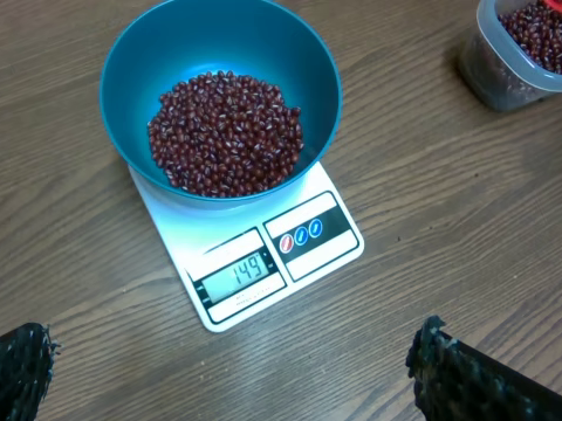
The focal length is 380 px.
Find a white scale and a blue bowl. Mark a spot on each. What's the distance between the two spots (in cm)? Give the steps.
White scale: pixel (252, 250), depth: about 31.8 cm
Blue bowl: pixel (194, 36), depth: about 31.4 cm
Difference across the image: about 18.4 cm
Depth difference = 31.8 - 31.4 = 0.4 cm
Straight-line distance = sqrt(difference across the image^2 + depth difference^2) = sqrt(18.4^2 + 0.4^2) = 18.4 cm
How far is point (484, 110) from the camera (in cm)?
39.5
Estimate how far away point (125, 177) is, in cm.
35.4
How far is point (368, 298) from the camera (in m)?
0.330
